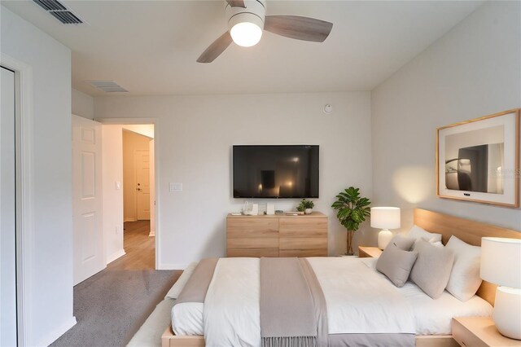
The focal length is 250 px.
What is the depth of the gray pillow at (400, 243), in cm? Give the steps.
Opposite edges: (391, 238), (413, 245)
Actual span ≈ 20.8 cm
Apparent span = sqrt((413 - 391)^2 + (245 - 238)^2) = 23 px
Depth = focal length * actual span / apparent span = 250 * 20.8 / 23 = 226.1 cm
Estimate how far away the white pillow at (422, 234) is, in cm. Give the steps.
Opposite edges: (409, 230), (441, 239)
Actual span ≈ 31.5 cm
Apparent span = sqrt((441 - 409)^2 + (239 - 230)^2) = 33 px
Depth = focal length * actual span / apparent span = 250 * 31.5 / 33 = 238.6 cm
